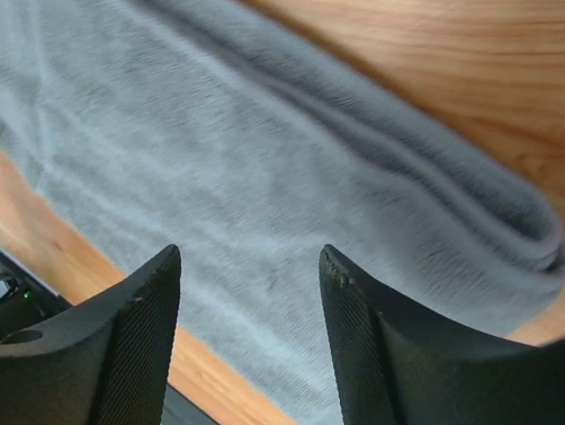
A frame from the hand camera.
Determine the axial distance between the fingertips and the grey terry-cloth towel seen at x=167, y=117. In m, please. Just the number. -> 0.064
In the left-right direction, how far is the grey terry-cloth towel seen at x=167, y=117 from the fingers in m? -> left by 0.036
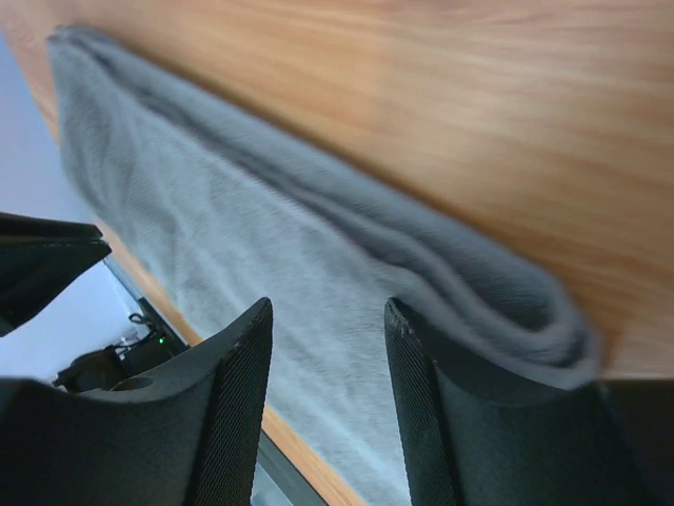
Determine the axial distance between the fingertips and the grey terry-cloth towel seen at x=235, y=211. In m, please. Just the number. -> 0.057
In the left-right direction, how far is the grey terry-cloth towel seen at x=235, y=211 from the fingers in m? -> left by 0.044
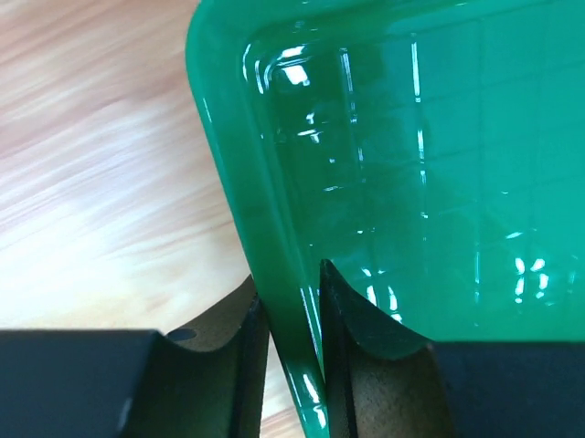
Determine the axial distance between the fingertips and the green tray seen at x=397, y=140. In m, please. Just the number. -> 0.036
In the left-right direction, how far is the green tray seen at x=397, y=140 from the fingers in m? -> right by 0.040
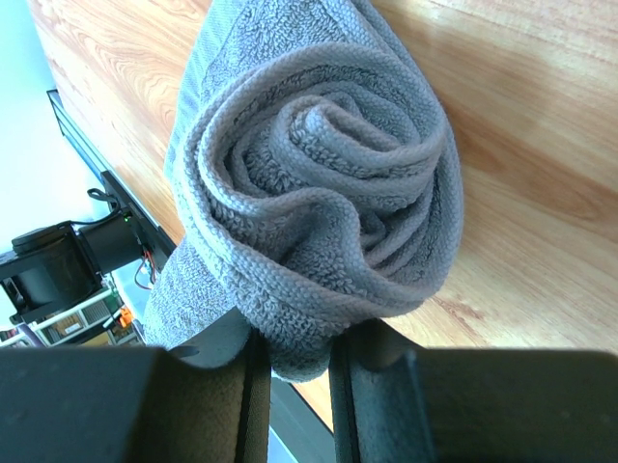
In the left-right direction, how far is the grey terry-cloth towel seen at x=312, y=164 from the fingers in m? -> right by 0.003
